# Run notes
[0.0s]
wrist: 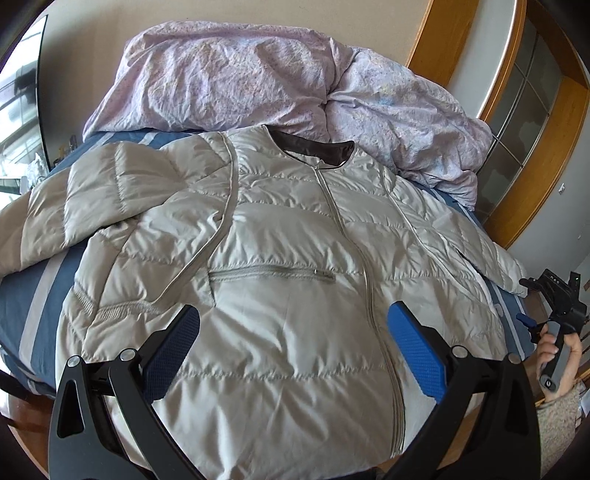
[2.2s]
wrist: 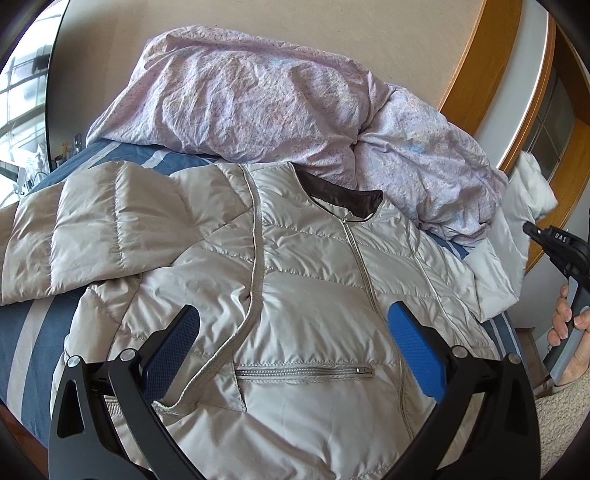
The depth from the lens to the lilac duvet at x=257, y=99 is 14.0 inches.
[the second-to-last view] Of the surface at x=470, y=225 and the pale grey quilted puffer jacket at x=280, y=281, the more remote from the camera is the surface at x=470, y=225.
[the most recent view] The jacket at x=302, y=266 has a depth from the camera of 9.7 inches.
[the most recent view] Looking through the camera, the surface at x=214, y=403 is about 4.7 inches away.
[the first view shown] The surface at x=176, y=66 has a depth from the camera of 13.2 inches.
